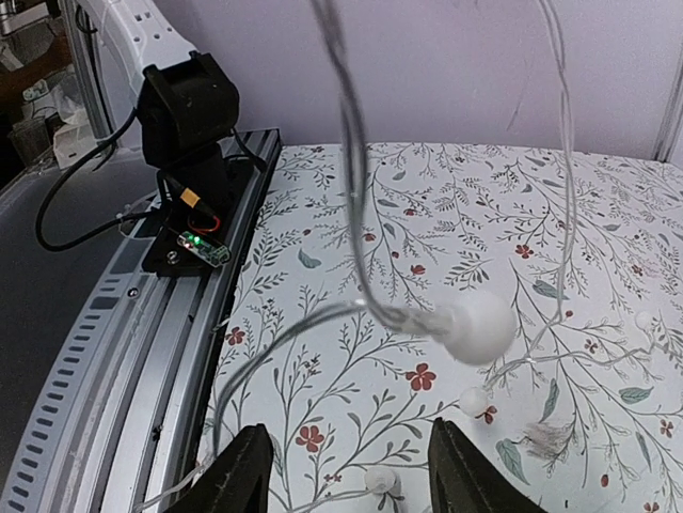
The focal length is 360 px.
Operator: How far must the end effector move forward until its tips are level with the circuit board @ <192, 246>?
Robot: 0.207 meters or so.
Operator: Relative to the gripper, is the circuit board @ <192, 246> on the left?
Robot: yes
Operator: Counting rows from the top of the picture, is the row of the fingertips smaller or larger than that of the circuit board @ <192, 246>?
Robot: The row number is larger for the fingertips.
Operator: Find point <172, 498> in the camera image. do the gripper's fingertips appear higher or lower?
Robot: In the camera image, the gripper's fingertips appear higher than point <172, 498>.
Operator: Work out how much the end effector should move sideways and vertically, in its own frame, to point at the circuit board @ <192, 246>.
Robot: Move 0.129 meters left and 0.031 meters down.
